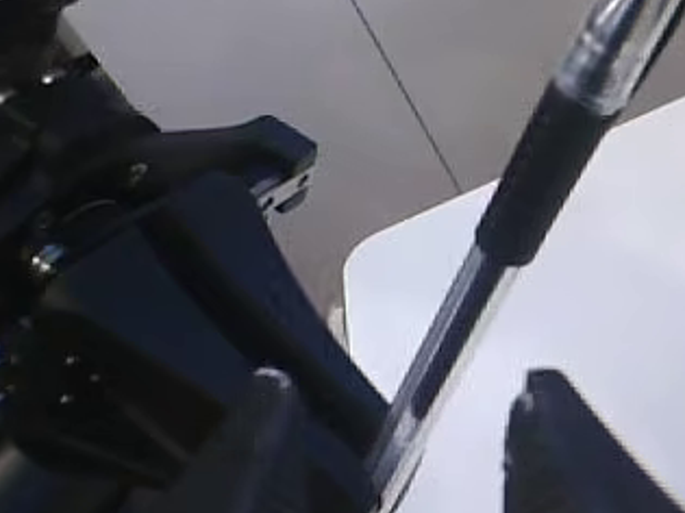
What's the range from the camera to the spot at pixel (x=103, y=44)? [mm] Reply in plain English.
Roughly 1361 mm.

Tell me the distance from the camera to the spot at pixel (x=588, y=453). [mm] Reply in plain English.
Maybe 96 mm.

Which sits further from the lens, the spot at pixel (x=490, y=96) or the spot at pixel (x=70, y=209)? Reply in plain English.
Farther: the spot at pixel (x=490, y=96)

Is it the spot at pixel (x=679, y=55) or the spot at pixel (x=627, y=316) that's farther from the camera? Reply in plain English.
The spot at pixel (x=679, y=55), I'd say.

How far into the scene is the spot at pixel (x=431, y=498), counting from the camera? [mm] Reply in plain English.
Estimated at 597 mm.

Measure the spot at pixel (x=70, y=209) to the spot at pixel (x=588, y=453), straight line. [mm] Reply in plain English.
My estimate is 157 mm.

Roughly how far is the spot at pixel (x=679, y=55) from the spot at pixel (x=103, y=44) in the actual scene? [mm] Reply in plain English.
It comes to 726 mm.

